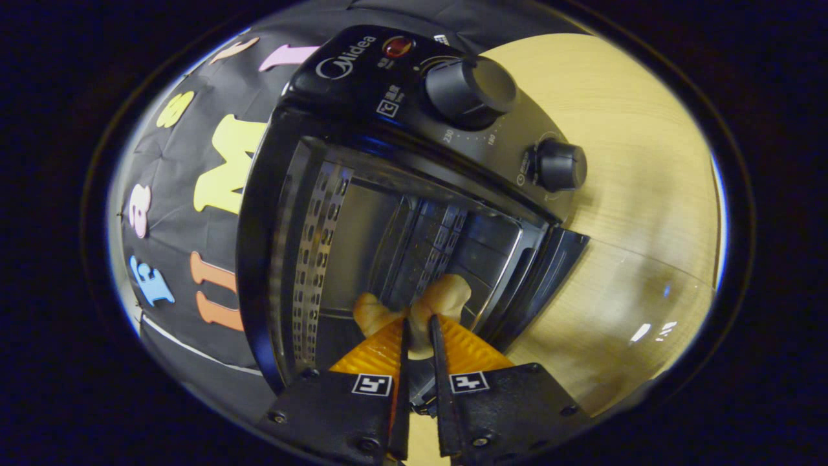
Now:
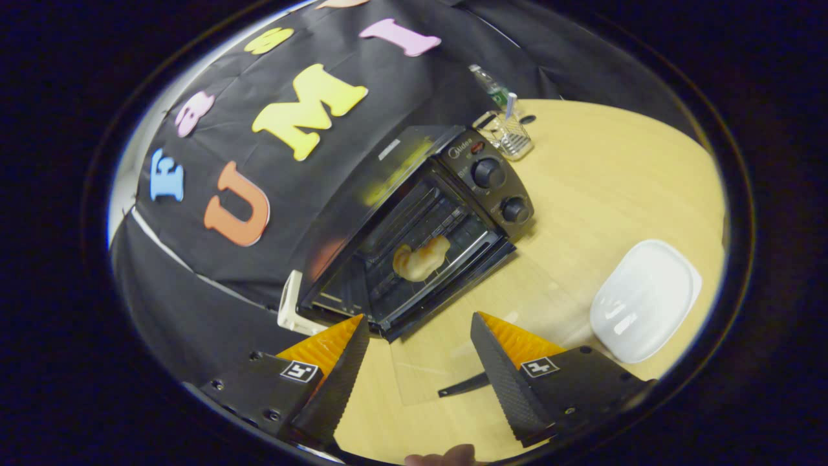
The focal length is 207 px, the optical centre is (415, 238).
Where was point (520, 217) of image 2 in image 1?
[579, 174]
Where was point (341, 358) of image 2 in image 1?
on the gripper
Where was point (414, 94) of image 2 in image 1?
hidden
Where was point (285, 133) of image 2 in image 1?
[228, 202]
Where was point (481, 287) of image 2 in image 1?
[546, 318]
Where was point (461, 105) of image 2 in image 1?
hidden
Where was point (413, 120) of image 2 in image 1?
hidden
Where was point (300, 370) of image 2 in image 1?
on the gripper
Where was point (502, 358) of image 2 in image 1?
on the gripper
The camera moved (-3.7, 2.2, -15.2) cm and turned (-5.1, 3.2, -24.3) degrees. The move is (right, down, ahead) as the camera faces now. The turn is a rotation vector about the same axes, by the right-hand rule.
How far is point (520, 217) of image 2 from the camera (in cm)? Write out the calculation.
Same point in image 1: (579, 174)
Lens distortion: too large to triangulate
Estimated depth ≈ 24.6 cm
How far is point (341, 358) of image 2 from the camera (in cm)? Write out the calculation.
Same point in image 1: it moves with the camera, so can't triangulate
Estimated depth ≈ 8.3 cm
